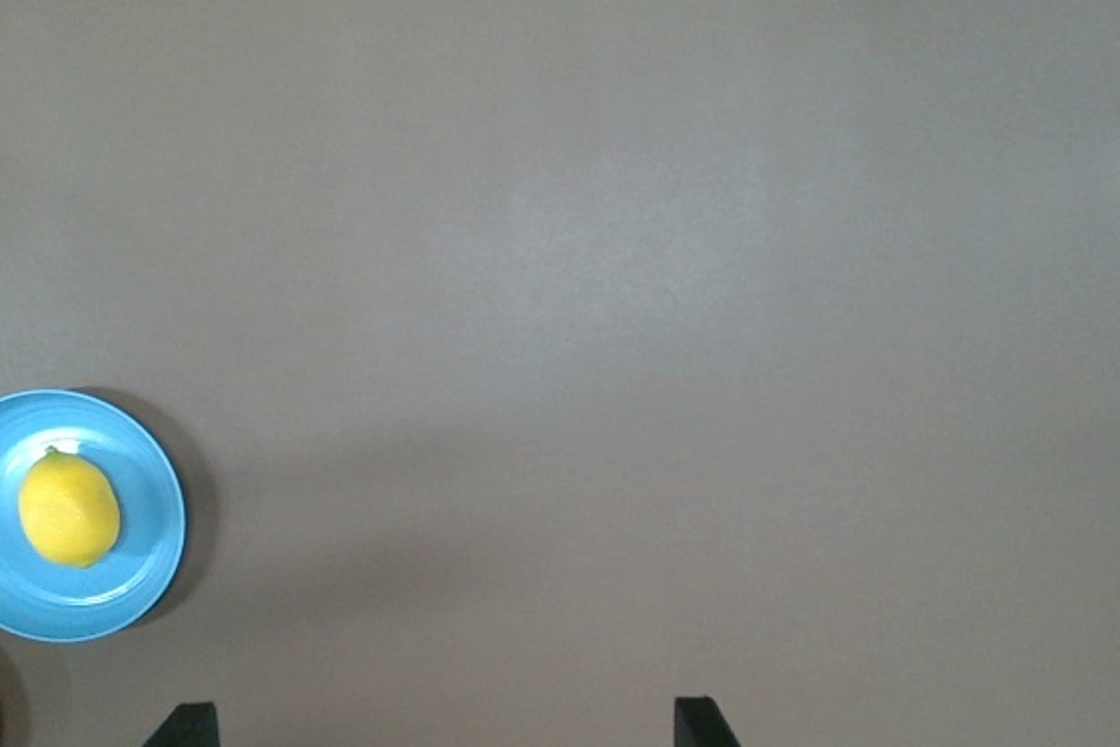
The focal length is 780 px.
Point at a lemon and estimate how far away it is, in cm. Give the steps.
Pixel: (66, 506)
Edges: (28, 470), (107, 549)
Apparent span = √((107 − 28)² + (549 − 470)²) = 112 px
Real span ≈ 7.9 cm
Distance = focal length × real span ÷ apparent span = 780 × 7.9 ÷ 112 = 55.0 cm
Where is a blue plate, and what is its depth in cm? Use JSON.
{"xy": [140, 546], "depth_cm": 60.5}
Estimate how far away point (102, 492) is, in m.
0.568
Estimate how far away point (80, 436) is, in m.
0.598
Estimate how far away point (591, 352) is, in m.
0.603
